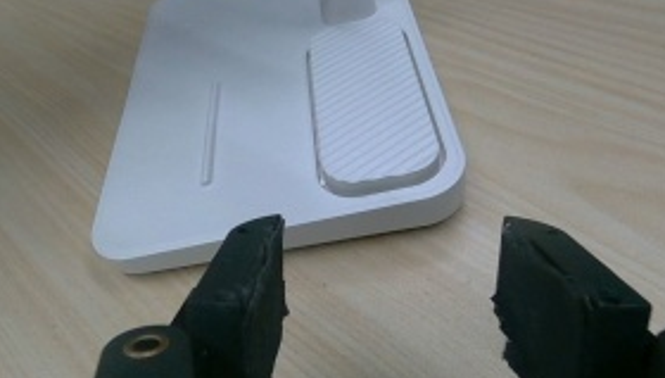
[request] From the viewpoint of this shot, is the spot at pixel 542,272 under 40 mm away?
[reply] no
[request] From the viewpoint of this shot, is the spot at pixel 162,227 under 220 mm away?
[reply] yes
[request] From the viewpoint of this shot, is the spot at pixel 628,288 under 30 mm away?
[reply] no
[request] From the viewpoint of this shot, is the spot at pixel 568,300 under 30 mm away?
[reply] no
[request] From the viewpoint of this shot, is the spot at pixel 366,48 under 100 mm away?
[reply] no
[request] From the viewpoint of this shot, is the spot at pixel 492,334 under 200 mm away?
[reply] yes
